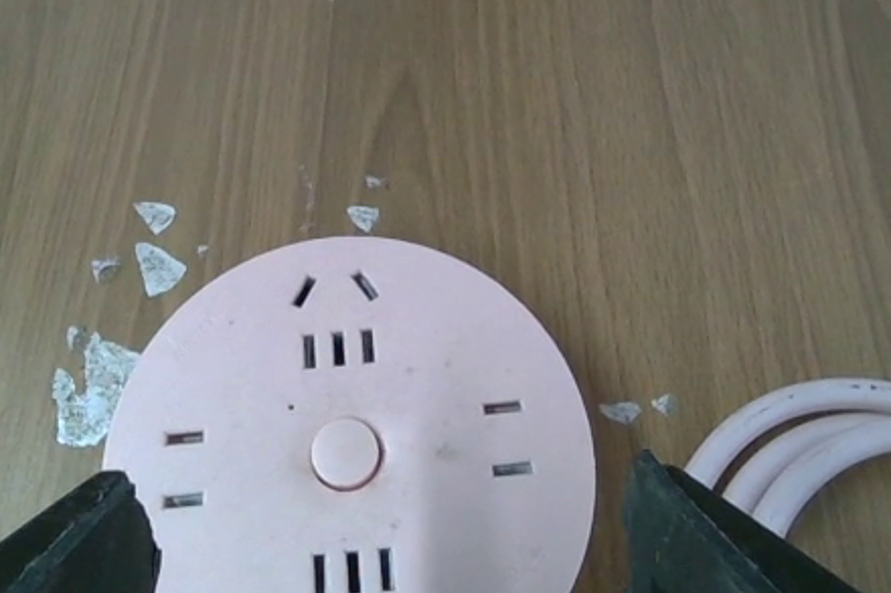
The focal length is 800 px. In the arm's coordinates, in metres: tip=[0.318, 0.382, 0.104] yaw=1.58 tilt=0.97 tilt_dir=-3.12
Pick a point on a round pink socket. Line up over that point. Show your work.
Round pink socket: pixel (351, 440)
Where the gripper would land: (395, 575)
Error right in the picture: about -0.008 m
Error up in the picture: about 0.025 m
Picture right, in the arm's axes = (cos(yaw), sin(yaw)) = (cos(1.58), sin(1.58)) = (-0.009, 1.000)
Picture up, in the arm's axes = (-sin(yaw), cos(yaw)) = (-1.000, -0.009)
Move = error right * picture right + error up * picture up = -0.008 * (-0.009, 1.000) + 0.025 * (-1.000, -0.009) = (-0.025, -0.008) m
New position = tip + move = (0.318, 0.382) + (-0.025, -0.008) = (0.293, 0.374) m
Length of the move = sqrt((-0.025)^2 + (-0.008)^2) = 0.026 m
Already lined up (within 0.02 m)? 0.026 >= 0.02, so no
